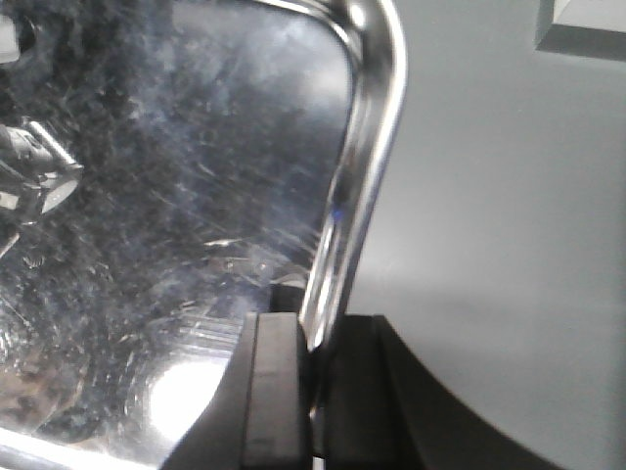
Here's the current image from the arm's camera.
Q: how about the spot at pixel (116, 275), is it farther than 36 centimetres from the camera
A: No
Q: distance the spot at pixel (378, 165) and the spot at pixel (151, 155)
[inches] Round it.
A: 3 inches
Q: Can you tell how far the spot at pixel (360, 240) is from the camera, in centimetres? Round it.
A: 14 centimetres
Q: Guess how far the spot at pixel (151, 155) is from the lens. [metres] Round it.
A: 0.16 metres
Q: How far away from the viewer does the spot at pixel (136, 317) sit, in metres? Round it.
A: 0.15 metres
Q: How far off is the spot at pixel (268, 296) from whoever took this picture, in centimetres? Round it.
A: 15 centimetres
